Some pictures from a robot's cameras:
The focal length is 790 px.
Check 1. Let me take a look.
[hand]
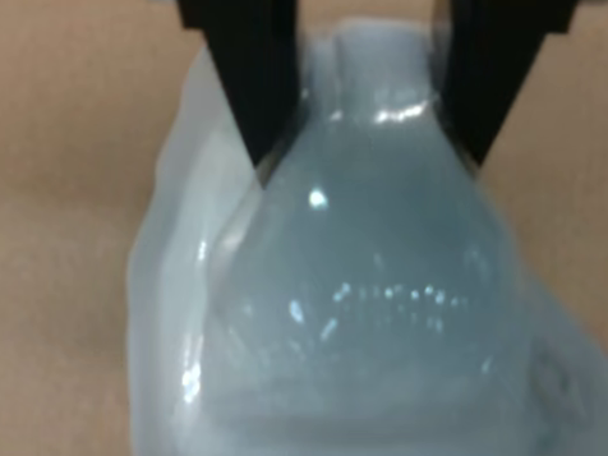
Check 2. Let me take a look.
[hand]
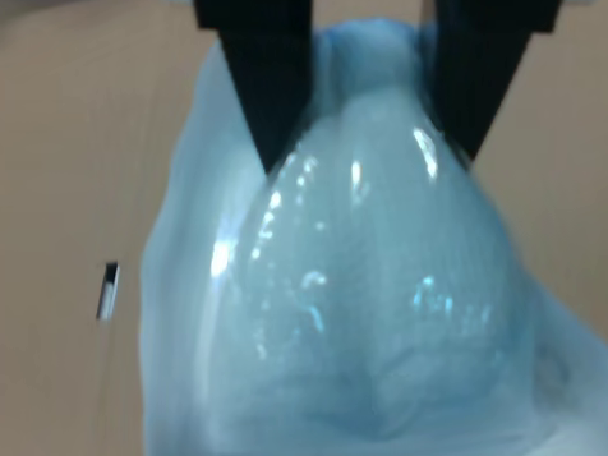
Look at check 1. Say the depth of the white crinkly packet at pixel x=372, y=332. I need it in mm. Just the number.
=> 109
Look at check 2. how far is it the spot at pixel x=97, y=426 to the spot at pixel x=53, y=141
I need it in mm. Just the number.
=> 166
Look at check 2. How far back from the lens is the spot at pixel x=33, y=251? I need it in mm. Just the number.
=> 397
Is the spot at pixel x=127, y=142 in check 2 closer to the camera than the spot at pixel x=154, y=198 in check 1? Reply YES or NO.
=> NO
